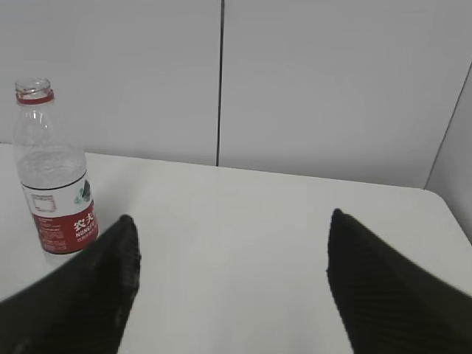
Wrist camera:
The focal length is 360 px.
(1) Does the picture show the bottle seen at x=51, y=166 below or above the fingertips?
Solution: above
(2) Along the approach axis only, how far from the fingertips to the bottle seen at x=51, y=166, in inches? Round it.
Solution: roughly 9in
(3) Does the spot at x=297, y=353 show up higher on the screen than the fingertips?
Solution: no
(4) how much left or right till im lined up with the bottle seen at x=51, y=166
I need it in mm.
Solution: left by 174mm
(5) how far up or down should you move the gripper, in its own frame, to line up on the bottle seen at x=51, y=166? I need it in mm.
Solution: down by 77mm
